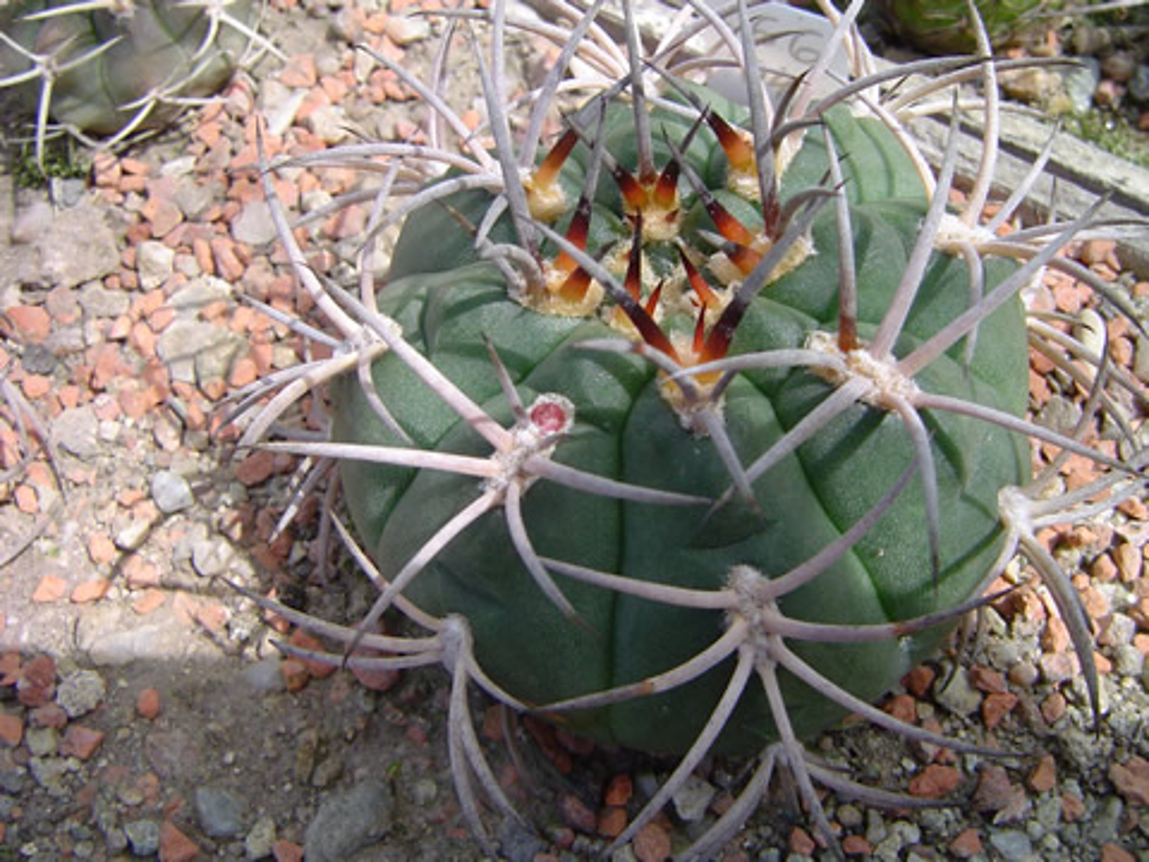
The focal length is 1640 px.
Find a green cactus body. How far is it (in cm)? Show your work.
Pixel: (688, 458)
Opposite edges: (348, 492), (1023, 410)
Span in the image = √((1023 - 348)² + (492 - 410)²) = 680 px
True span ≈ 9.4 cm
Distance from the camera = focal length × true span / span in the image = 1640 × 9.4 / 680 = 22.7 cm
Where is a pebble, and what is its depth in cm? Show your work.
Pixel: (77, 247)
Opposite edges: (46, 281), (104, 219)
Span in the image = √((104 - 46)² + (281 - 219)²) = 85 px
True span ≈ 1.8 cm
Distance from the camera = focal length × true span / span in the image = 1640 × 1.8 / 85 = 34.7 cm
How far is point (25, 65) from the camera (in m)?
0.333
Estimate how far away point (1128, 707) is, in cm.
27.4
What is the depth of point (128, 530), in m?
0.303
